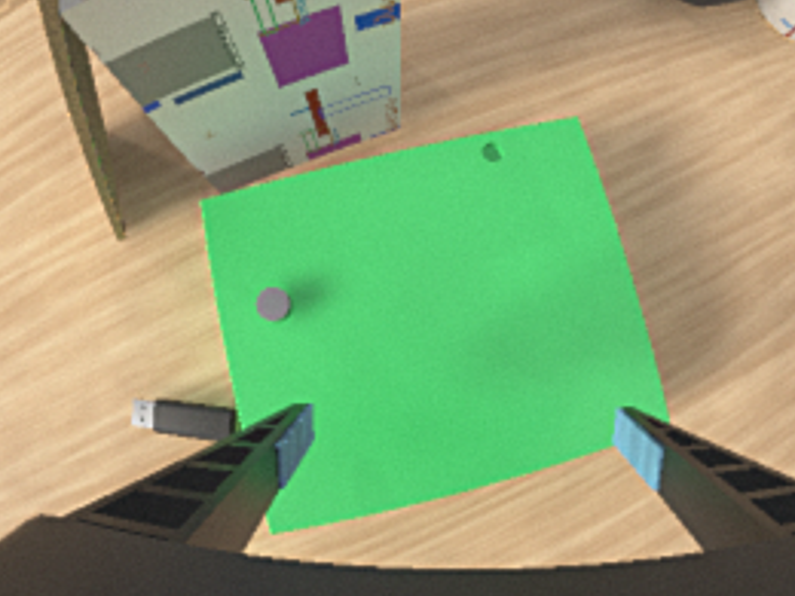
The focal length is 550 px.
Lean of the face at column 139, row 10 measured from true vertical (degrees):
0
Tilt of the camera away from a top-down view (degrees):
8
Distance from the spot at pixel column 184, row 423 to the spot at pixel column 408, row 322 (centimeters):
10.8
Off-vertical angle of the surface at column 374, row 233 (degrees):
90
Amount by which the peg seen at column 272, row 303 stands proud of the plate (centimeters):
0.7
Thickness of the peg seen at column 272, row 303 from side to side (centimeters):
1.3
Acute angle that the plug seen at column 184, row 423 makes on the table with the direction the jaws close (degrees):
2
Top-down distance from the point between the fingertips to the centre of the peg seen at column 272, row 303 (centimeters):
8.0
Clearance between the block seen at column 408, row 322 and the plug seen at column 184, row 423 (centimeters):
1.0
